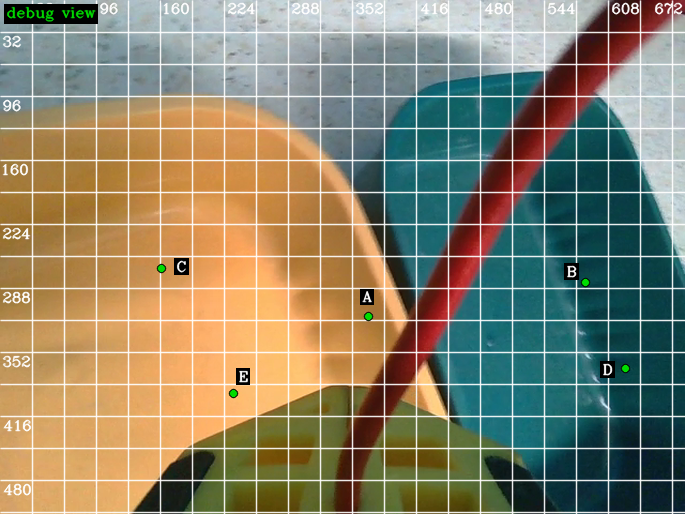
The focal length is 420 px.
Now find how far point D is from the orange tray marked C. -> 26.1 cm
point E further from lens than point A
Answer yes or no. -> yes
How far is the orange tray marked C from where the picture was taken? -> 16.5 cm
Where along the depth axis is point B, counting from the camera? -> 25.1 cm
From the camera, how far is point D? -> 24.5 cm
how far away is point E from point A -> 6.8 cm
